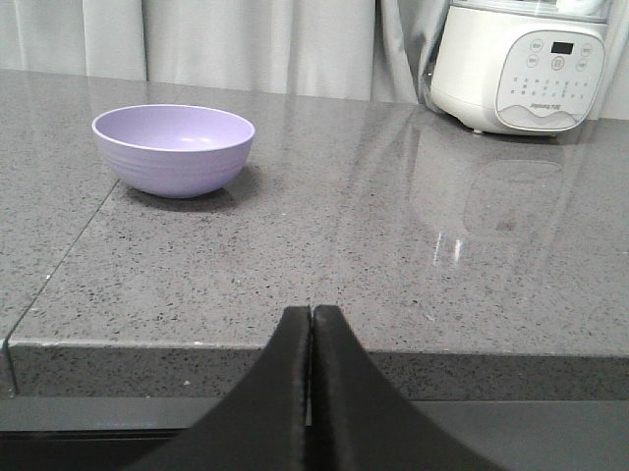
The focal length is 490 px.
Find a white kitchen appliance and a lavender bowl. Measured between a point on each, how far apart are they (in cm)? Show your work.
White kitchen appliance: at (518, 68), depth ~ 64.9 cm
Lavender bowl: at (171, 151), depth ~ 36.7 cm
Difference across the image ~ 40.2 cm
Depth difference = 64.9 - 36.7 = 28.2 cm
Total distance = sqrt(difference across the image**2 + depth difference**2) = sqrt(40.2**2 + 28.2**2) = 49.1 cm
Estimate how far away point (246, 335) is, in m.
0.28
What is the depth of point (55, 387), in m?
0.27
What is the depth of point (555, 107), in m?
0.68
